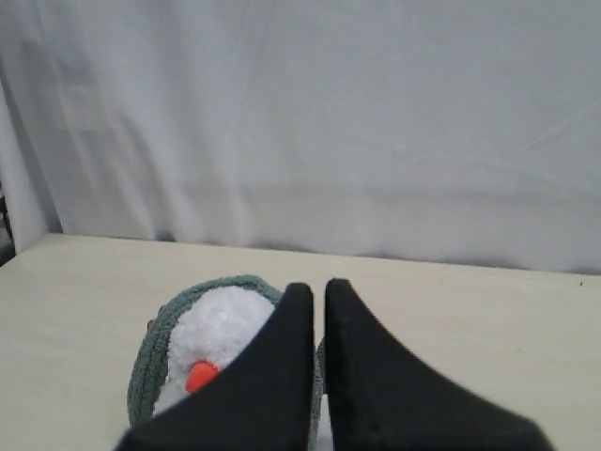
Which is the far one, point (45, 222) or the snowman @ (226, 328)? point (45, 222)
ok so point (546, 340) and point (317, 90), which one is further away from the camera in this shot point (317, 90)
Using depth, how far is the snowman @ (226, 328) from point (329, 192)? 38.2 cm
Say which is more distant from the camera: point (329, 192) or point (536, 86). point (329, 192)
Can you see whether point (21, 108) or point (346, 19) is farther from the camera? point (21, 108)
